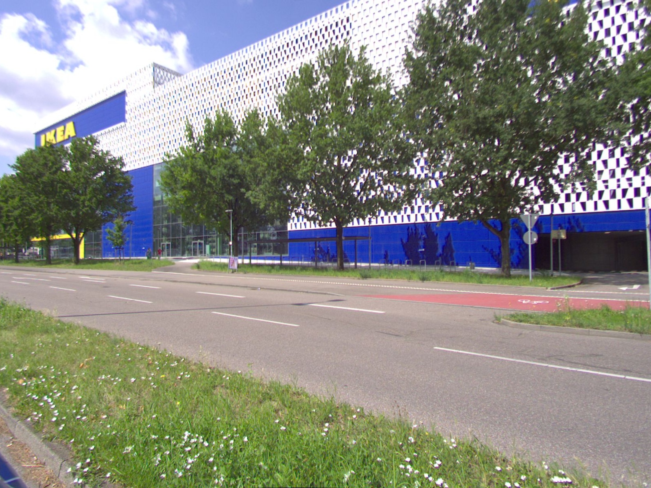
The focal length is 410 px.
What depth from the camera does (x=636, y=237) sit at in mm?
35534

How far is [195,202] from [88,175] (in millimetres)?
23664

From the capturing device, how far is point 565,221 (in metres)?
33.7

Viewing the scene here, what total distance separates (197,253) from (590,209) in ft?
156

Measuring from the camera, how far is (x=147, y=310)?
10.9 m

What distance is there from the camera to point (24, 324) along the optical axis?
6.87 m

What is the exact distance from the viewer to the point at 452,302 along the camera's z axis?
14.4 metres

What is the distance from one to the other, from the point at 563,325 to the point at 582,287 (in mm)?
11959

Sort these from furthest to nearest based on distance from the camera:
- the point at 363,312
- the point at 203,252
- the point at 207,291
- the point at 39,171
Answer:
the point at 203,252 → the point at 39,171 → the point at 207,291 → the point at 363,312

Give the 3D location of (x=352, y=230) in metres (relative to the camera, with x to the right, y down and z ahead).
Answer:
(2.91, -1.43, 44.44)

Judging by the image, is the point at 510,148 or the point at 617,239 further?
the point at 617,239

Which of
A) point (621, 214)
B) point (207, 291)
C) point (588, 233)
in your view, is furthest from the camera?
point (588, 233)

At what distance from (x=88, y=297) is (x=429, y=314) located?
1150 centimetres

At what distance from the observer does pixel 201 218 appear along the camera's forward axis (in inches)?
1438

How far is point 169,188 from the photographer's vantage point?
3610 cm

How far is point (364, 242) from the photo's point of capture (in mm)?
43647

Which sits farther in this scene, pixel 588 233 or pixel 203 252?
pixel 203 252

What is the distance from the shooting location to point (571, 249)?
41.1 metres

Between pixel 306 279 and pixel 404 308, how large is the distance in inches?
478

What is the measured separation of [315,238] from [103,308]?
36.6 m

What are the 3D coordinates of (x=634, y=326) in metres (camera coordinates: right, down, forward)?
(6.03, 1.58, 8.35)

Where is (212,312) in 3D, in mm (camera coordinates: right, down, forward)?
(-2964, 1749, 10507)

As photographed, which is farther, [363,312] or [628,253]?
[628,253]
